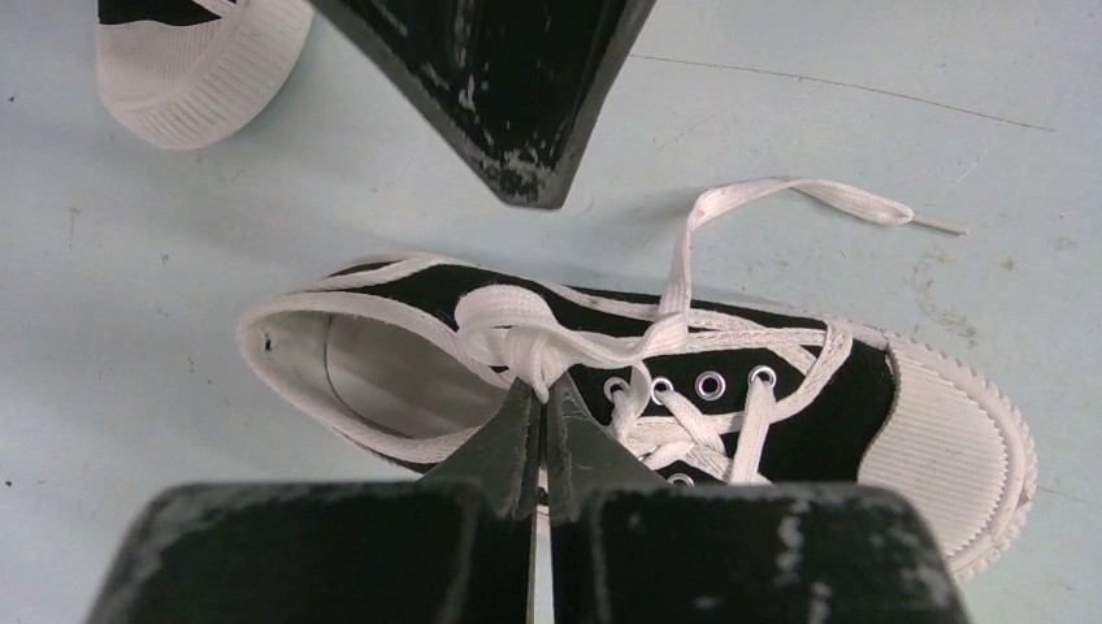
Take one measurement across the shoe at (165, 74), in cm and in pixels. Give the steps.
True size ≈ 8.4 cm
Edges: (98, 74), (287, 74)
Apparent size = 287 - 98 = 189 px
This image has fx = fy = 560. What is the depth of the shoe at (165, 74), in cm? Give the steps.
Distance = focal length · true size / apparent size = 560 · 8.4 / 189 = 24.9 cm
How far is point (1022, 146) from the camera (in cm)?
19.2
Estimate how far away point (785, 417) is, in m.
0.167
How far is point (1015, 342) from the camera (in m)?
0.190
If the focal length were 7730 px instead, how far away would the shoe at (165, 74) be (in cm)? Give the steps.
Distance = focal length · true size / apparent size = 7730 · 8.4 / 189 = 343.6 cm
